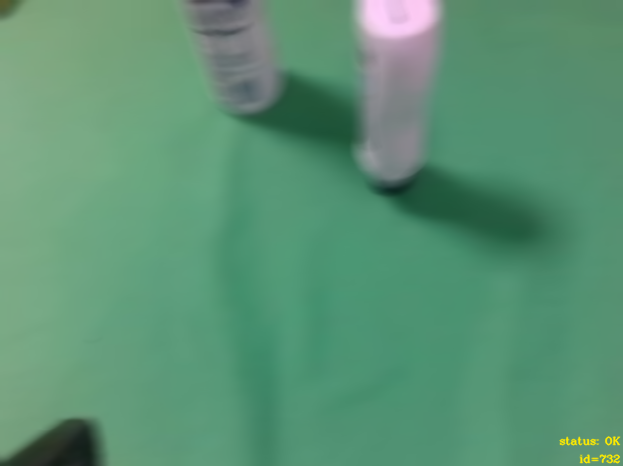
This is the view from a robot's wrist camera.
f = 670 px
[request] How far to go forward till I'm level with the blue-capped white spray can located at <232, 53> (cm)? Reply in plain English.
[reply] Roughly 32.7 cm ahead of the tips.
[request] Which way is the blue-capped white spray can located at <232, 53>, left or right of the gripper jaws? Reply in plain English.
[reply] Hmm, left.
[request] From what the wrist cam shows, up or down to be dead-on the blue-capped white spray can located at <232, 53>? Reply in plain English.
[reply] Up, in the camera frame.
